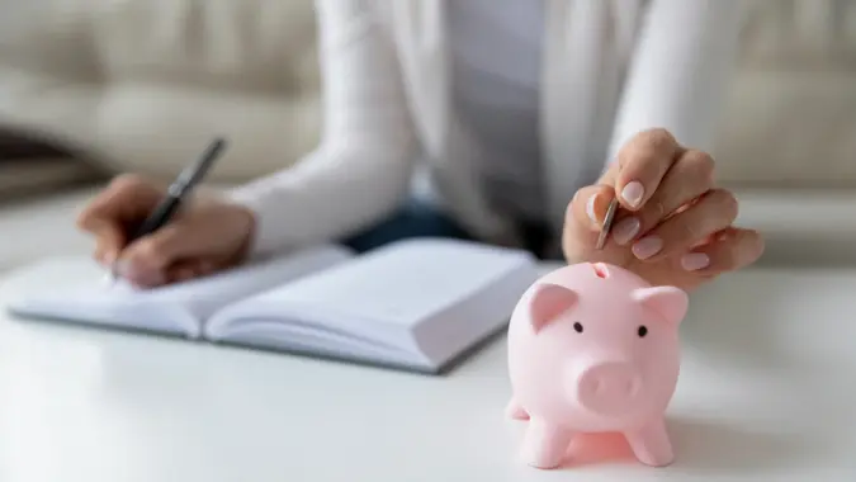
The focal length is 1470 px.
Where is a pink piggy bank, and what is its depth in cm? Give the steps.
Pixel: (595, 362)
Edges: (559, 463), (615, 268)
Span in the image = sqrt((615 - 559)^2 + (463 - 268)^2) = 203 px
Physical span: about 9.0 cm
Depth = focal length * physical span / span in the image = 1470 * 9.0 / 203 = 65.2 cm
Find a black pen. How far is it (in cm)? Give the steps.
Pixel: (176, 194)
Edges: (110, 277), (223, 140)
Span in the image = sqrt((223 - 110)^2 + (277 - 140)^2) = 178 px
Physical span: about 11.3 cm
Depth = focal length * physical span / span in the image = 1470 * 11.3 / 178 = 93.3 cm
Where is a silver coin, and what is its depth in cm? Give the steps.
Pixel: (606, 223)
Edges: (599, 249), (615, 198)
Span in the image = sqrt((615 - 599)^2 + (249 - 198)^2) = 53 px
Physical span: about 2.5 cm
Depth = focal length * physical span / span in the image = 1470 * 2.5 / 53 = 69.3 cm
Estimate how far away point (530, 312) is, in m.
0.651
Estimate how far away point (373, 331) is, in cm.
79.2
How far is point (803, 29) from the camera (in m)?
1.262
